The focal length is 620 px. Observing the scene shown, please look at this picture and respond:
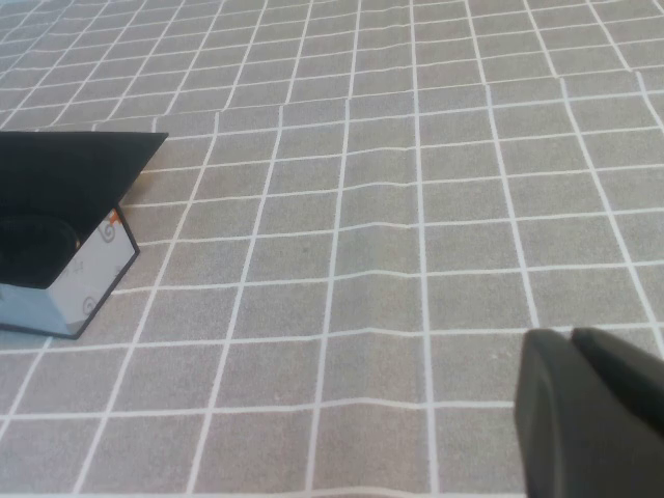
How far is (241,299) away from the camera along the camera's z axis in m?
0.326

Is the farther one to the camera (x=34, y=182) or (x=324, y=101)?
(x=324, y=101)

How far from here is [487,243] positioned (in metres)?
0.330

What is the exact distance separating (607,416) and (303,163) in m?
0.352

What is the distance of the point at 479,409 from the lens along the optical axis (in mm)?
257

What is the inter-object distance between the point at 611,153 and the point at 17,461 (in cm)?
35.1

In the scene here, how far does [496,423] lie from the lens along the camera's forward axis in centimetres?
25.1

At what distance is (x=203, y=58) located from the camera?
1.842ft

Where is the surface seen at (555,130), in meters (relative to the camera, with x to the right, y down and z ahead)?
(0.146, -0.079, 0.397)

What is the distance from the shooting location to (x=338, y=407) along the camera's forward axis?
26.7cm

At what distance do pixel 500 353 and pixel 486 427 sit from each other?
0.039 meters

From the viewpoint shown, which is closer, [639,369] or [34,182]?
[639,369]

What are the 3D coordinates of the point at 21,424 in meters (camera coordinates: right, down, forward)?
(-0.137, 0.077, 0.287)

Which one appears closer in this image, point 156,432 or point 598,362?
point 598,362

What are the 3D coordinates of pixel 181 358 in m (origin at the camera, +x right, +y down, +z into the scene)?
(-0.069, 0.050, 0.302)

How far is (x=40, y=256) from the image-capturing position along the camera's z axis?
1.044 ft

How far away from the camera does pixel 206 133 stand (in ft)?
1.513

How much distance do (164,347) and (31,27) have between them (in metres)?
0.540

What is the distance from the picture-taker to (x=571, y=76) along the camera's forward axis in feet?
1.455

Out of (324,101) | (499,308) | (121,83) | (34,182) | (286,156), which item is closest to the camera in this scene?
(499,308)

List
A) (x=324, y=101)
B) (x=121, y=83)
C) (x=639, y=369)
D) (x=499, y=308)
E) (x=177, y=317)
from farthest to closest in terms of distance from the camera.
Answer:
(x=121, y=83), (x=324, y=101), (x=177, y=317), (x=499, y=308), (x=639, y=369)

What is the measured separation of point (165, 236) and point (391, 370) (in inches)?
6.79

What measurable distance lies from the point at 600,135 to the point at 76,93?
0.420 meters
